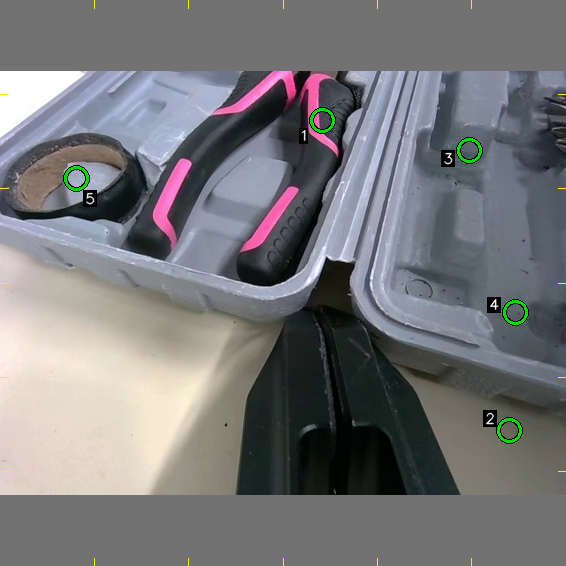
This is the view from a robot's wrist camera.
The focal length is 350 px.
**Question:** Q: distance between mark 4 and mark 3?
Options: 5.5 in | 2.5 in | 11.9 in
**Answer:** 2.5 in

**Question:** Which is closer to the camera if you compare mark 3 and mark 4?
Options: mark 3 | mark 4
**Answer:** mark 4

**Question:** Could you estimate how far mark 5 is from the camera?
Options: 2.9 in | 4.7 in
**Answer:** 4.7 in

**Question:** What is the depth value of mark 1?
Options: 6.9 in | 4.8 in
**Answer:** 4.8 in

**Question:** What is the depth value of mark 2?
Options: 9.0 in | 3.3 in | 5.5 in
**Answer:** 3.3 in

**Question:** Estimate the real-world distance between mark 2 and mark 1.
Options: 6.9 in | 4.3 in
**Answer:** 4.3 in

